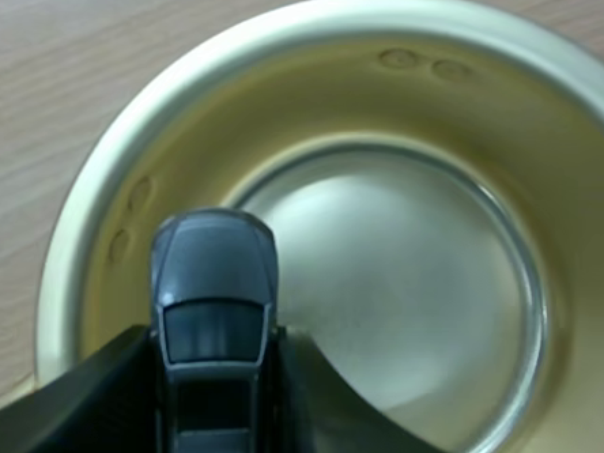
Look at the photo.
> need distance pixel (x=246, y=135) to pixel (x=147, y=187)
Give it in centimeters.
Best guess: 4cm.
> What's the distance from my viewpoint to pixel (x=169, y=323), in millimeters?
I'd estimate 102mm.
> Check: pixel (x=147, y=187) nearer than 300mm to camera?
yes
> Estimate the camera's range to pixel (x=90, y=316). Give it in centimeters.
It's about 13cm away.
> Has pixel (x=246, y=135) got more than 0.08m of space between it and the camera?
yes
